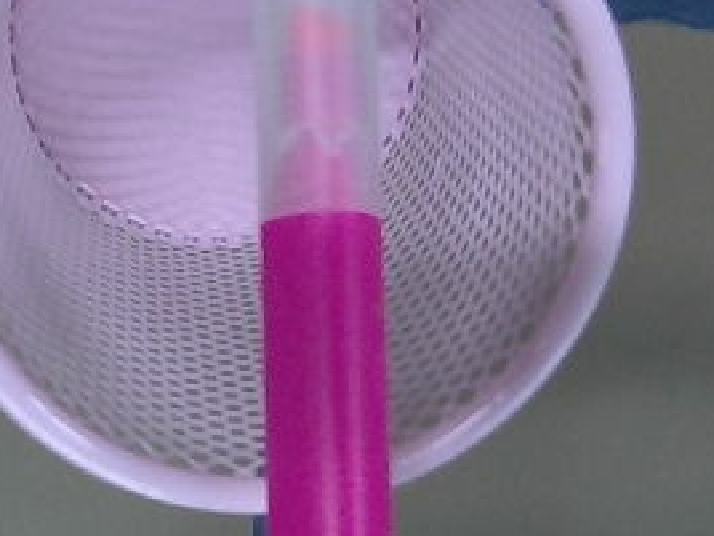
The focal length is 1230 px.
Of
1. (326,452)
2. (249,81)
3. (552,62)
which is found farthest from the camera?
(249,81)

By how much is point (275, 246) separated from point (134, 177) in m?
0.10

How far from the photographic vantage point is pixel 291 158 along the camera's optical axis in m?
0.15

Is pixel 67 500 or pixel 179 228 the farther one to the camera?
pixel 67 500

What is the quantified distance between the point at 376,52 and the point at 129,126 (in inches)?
3.65

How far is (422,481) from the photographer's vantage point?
0.939ft

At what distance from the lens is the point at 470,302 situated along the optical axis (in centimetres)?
18.6

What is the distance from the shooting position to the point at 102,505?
0.897 feet

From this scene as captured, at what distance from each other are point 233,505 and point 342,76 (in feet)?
0.20

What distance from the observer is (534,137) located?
179 millimetres

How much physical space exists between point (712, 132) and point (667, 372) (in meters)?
0.06

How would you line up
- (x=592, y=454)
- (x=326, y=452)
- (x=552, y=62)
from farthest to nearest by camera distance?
(x=592, y=454), (x=552, y=62), (x=326, y=452)

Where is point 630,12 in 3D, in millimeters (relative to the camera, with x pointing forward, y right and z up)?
(255, 54, 51)

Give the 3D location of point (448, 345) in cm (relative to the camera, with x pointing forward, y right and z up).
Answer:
(18.3, 1.3, -1.1)

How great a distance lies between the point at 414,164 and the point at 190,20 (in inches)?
2.01

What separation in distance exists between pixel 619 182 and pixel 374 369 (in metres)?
0.04

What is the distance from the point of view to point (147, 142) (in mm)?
241

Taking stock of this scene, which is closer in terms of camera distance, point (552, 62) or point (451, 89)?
point (552, 62)

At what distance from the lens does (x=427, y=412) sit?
0.18 metres

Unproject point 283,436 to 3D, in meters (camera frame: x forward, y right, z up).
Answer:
(0.148, -0.009, -0.020)

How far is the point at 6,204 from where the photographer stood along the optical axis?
18.7 cm

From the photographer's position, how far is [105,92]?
0.24 meters
